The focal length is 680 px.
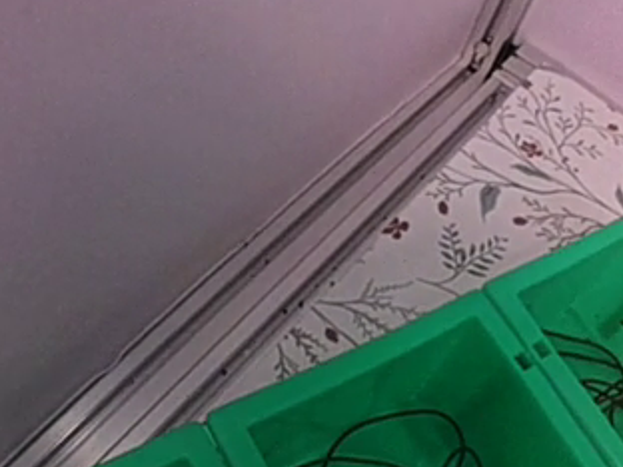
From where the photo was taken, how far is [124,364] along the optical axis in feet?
1.106

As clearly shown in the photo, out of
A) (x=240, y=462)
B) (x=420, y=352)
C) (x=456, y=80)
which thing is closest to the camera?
(x=240, y=462)

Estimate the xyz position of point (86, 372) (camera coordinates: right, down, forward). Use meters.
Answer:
(-0.113, 0.069, 0.324)

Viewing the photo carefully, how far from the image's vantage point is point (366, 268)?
1.167 feet

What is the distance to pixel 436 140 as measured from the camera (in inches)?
17.56

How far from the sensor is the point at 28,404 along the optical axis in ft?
0.950

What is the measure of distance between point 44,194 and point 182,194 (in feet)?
0.301

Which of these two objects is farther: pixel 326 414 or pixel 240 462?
pixel 326 414

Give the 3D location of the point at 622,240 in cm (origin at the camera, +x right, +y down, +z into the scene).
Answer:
(14.6, 0.2, 29.9)

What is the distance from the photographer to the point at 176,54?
0.757 feet

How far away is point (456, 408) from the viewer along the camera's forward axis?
0.923 ft

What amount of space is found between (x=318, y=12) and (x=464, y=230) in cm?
15.6

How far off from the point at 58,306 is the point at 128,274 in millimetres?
43

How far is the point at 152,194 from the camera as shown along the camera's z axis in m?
0.279

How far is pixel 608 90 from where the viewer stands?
1.735 ft

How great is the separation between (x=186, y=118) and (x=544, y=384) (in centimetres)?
17.1

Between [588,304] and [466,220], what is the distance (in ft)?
0.283

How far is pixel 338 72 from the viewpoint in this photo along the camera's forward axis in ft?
1.185

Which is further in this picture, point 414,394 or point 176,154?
point 414,394

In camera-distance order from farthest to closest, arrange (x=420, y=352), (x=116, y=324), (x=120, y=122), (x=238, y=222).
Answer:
(x=238, y=222) → (x=116, y=324) → (x=420, y=352) → (x=120, y=122)

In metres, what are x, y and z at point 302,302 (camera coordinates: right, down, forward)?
(-0.005, 0.037, 0.360)

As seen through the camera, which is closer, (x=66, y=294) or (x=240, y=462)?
(x=240, y=462)

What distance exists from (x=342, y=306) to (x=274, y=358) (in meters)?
0.047
